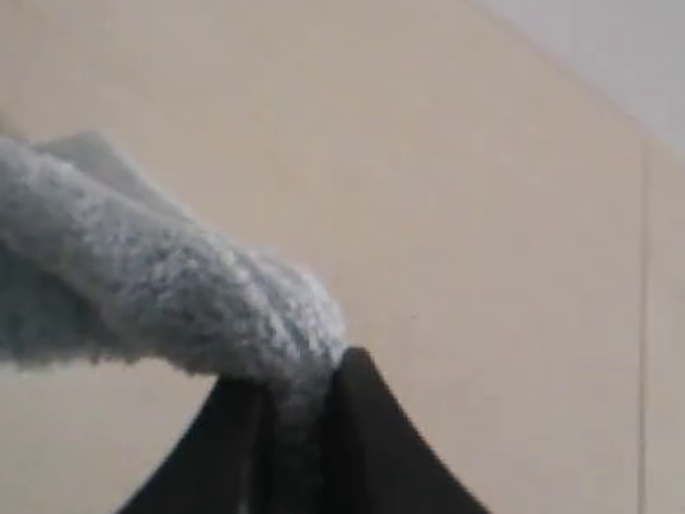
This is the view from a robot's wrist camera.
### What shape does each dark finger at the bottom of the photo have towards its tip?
Tapered, narrowing towards the tip

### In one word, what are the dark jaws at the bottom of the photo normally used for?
Gripping

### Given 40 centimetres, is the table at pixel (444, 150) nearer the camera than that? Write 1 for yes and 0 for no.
0

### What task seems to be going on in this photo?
A gripper is picking up or moving a fuzzy grey cloth.

